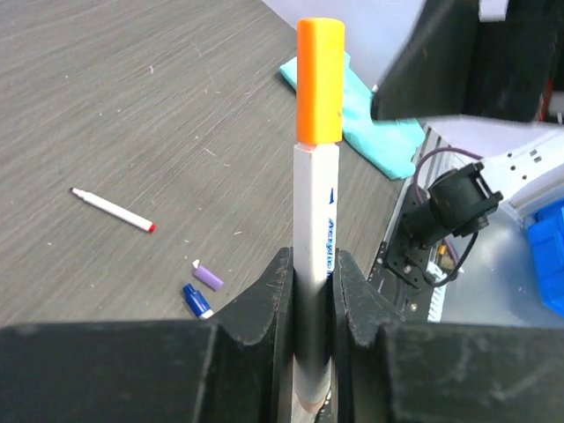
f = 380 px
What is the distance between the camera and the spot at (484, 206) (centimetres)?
46.6 centimetres
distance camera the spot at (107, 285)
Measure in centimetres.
35.9 centimetres
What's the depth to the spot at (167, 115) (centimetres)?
48.8 centimetres
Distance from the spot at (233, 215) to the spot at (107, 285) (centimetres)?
15.5 centimetres
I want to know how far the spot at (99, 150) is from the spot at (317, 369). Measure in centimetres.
38.4 centimetres
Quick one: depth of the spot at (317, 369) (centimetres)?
11.7 centimetres
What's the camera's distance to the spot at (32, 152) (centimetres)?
38.7 centimetres
